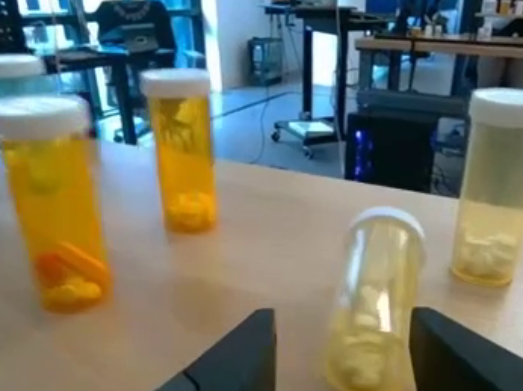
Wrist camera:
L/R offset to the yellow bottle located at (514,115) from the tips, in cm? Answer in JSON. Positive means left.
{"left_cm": -5.0}

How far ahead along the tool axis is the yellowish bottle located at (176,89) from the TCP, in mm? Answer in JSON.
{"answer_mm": 88}

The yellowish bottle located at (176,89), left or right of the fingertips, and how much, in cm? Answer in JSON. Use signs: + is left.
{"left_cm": 5.6}

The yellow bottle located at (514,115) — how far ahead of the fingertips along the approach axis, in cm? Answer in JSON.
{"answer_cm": 4.9}

